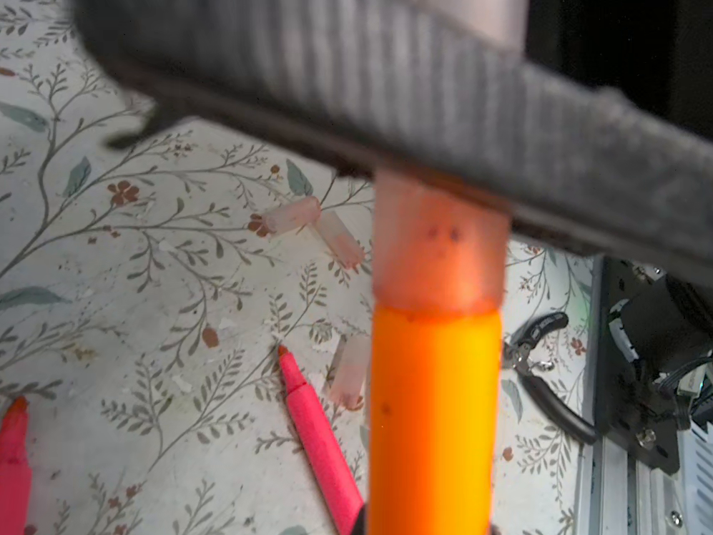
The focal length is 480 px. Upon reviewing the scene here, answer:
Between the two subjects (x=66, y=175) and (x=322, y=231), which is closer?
(x=66, y=175)

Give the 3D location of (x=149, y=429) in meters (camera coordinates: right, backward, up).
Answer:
(-0.087, -0.224, -0.065)

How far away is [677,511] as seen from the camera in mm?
310

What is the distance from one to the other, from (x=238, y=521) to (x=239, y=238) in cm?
14.4

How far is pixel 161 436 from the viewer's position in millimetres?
224

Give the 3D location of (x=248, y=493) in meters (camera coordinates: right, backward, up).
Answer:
(-0.046, -0.224, -0.093)

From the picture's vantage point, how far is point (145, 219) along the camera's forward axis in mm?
281

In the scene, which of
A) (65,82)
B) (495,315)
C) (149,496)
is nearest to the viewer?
(495,315)

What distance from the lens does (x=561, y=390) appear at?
331mm

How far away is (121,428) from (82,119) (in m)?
0.18

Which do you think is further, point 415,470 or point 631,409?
point 631,409

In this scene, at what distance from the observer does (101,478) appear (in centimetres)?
20.8

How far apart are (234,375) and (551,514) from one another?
19.6 cm

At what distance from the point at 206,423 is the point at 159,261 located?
0.09 m

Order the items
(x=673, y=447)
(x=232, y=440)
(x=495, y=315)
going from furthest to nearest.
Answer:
(x=673, y=447)
(x=232, y=440)
(x=495, y=315)

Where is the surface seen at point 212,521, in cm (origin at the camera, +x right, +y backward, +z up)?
(-5.8, -21.3, -9.9)

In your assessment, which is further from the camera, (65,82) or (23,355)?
(65,82)

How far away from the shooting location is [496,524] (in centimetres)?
25.9

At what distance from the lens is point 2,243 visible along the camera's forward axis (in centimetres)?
24.5

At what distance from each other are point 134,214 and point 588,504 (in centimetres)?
31.2

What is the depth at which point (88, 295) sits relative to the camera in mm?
246

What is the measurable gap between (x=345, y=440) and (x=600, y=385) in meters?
0.21

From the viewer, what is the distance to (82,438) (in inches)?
8.40
